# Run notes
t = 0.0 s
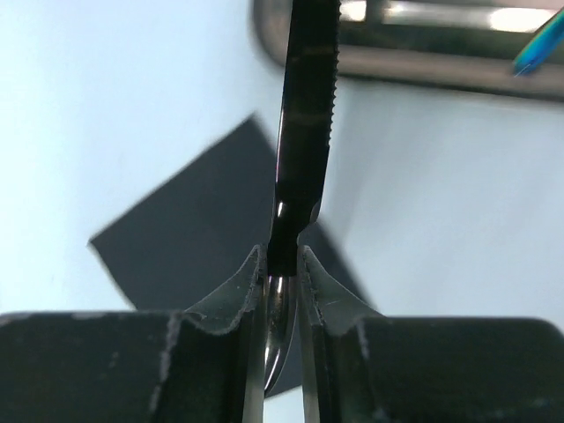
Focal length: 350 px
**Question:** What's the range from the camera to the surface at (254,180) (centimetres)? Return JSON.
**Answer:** {"answer_cm": 25.4}

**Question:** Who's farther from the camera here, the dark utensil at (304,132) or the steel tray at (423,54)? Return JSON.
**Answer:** {"answer": "steel tray"}

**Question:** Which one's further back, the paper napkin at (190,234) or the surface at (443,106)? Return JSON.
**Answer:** {"answer": "paper napkin at (190,234)"}

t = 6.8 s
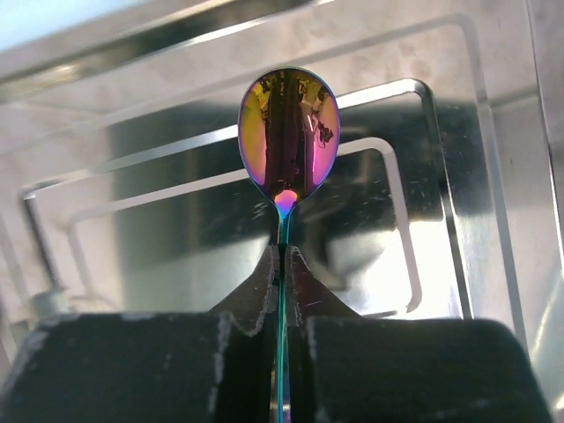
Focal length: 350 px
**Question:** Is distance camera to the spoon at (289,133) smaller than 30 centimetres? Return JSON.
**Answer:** {"answer": true}

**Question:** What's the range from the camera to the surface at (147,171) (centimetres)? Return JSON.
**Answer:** {"answer_cm": 17.9}

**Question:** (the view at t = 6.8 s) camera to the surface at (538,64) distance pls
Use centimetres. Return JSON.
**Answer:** {"answer_cm": 15.0}

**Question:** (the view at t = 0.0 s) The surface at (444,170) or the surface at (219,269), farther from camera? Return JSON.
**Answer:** {"answer": "surface at (219,269)"}

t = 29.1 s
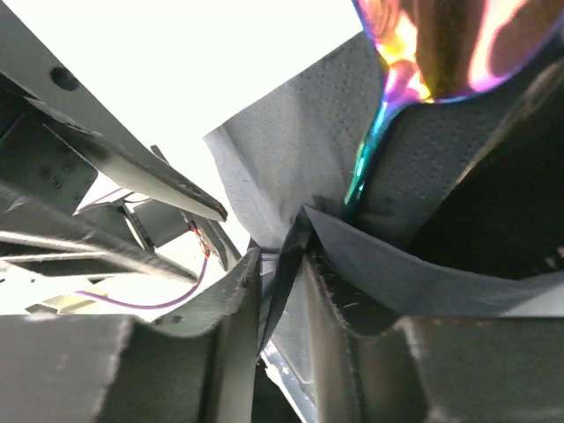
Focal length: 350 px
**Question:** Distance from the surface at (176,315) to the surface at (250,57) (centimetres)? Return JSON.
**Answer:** {"answer_cm": 8.8}

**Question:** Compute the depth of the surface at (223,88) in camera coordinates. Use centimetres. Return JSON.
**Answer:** {"answer_cm": 15.6}

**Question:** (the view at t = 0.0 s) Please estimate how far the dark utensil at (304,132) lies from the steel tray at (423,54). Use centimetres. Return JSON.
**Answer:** {"answer_cm": 12.4}

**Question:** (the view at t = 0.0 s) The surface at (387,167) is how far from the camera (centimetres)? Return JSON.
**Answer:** {"answer_cm": 22.6}

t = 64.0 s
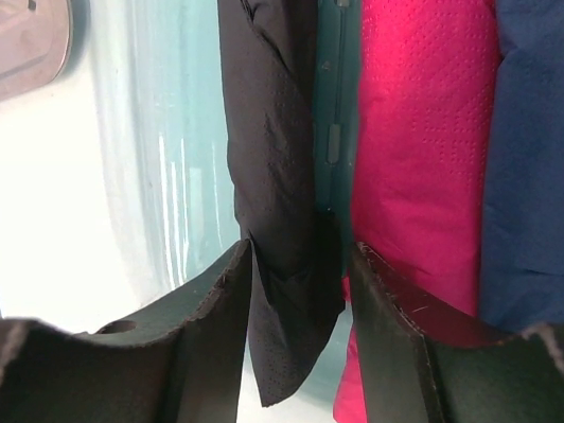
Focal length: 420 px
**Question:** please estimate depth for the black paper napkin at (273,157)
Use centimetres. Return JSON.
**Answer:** {"answer_cm": 13.0}

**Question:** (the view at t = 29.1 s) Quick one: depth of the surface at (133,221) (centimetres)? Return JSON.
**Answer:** {"answer_cm": 41.8}

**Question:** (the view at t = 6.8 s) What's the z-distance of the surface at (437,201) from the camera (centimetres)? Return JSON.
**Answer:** {"answer_cm": 16.4}

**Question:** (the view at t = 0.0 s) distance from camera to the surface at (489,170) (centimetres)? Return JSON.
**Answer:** {"answer_cm": 20.8}

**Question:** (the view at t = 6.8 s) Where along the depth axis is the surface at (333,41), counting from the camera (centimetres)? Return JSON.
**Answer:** {"answer_cm": 15.5}

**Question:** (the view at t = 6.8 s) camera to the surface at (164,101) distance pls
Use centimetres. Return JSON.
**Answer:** {"answer_cm": 17.3}

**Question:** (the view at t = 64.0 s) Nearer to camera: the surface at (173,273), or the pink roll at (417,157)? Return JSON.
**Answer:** {"answer": "pink roll at (417,157)"}

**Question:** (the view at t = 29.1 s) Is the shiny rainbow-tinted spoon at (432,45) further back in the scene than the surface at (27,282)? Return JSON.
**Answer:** {"answer": false}

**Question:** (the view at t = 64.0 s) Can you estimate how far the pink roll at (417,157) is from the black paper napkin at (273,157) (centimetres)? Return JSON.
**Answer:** {"answer_cm": 4.4}

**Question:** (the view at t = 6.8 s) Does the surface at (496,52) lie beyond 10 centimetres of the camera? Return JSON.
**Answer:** {"answer": true}

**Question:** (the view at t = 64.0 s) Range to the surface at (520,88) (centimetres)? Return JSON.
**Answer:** {"answer_cm": 9.5}

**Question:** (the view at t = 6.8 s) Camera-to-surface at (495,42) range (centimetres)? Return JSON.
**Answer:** {"answer_cm": 15.1}

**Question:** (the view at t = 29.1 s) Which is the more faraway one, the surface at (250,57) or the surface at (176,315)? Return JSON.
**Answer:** {"answer": "surface at (250,57)"}

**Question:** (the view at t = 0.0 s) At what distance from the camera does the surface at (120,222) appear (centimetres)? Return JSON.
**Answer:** {"answer_cm": 30.0}

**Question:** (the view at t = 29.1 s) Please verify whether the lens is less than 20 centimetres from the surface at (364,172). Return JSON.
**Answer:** {"answer": true}

